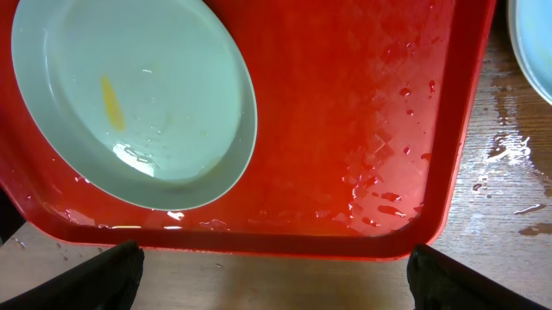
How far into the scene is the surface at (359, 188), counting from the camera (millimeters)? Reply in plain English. Maybe 229 mm.
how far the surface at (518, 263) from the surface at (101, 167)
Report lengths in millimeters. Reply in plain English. They're about 378 mm apart.
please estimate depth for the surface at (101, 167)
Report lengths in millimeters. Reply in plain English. It's 256 mm away.
